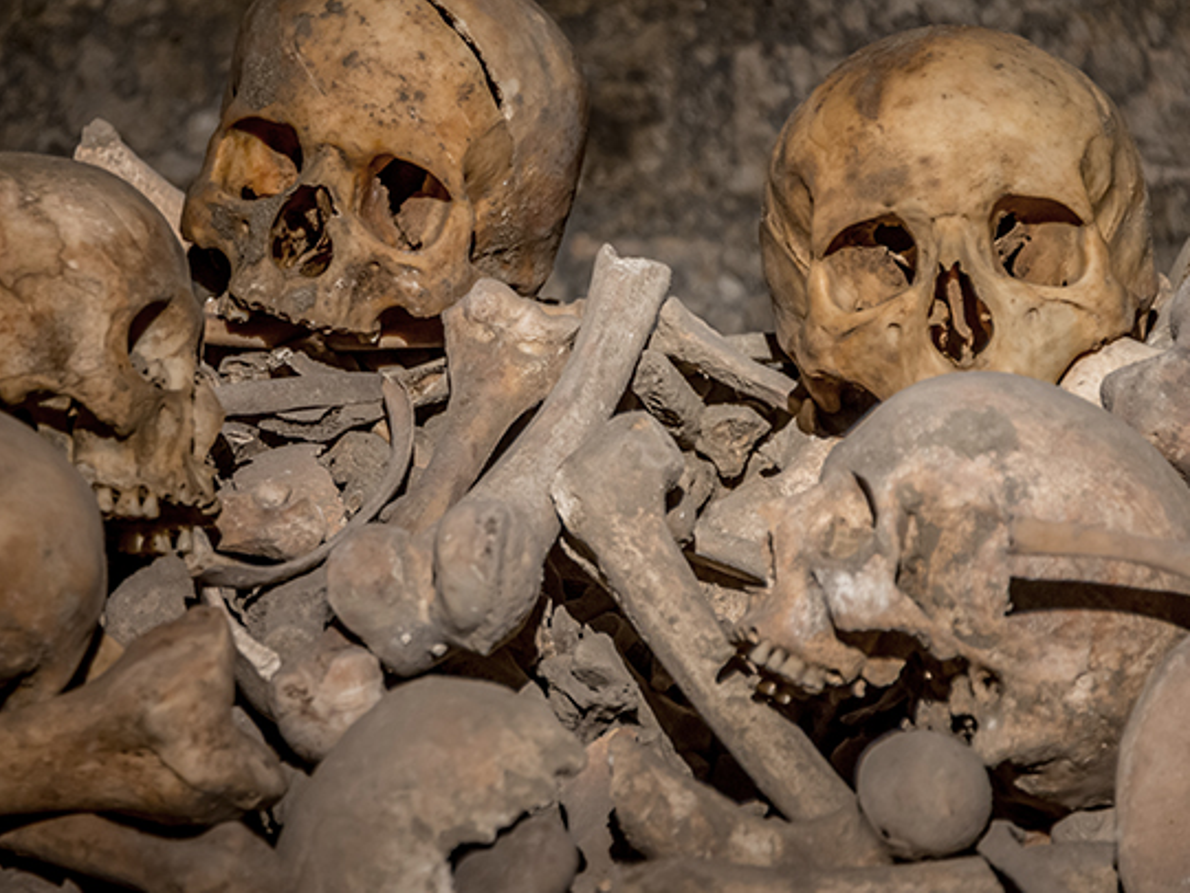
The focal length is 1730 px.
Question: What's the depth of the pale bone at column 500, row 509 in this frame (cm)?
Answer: Somewhere near 62.3cm.

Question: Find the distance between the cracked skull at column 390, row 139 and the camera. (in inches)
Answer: Close to 28.6in.

